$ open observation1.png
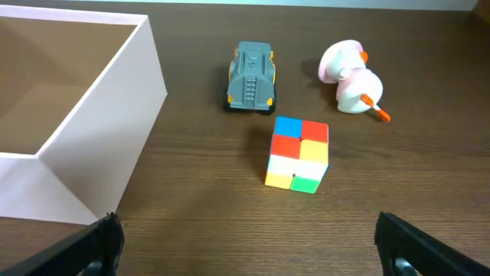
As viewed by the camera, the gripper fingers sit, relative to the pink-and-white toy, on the left.
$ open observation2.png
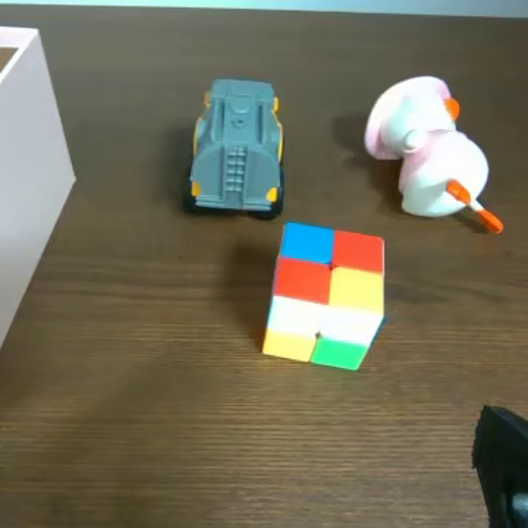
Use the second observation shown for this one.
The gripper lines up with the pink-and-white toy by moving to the right.
